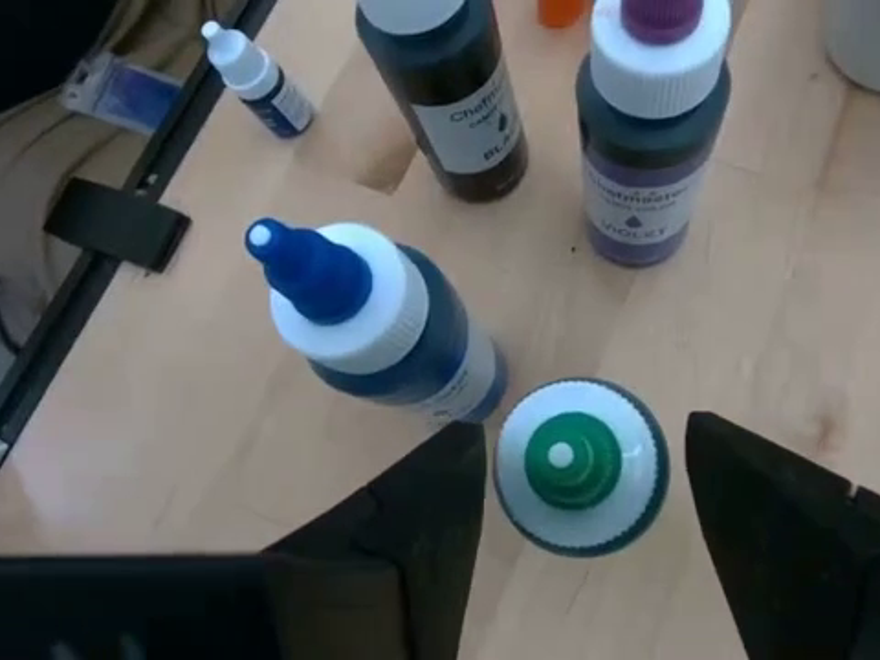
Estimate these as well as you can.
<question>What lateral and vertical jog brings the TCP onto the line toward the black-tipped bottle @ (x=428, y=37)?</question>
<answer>0.035m to the left, 0.071m up.</answer>
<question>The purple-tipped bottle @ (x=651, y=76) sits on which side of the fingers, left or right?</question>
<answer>Right.</answer>
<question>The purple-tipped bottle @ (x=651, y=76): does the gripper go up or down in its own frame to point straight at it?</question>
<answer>Up.</answer>
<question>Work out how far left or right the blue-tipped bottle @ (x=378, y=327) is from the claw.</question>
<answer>0.038m to the left.</answer>
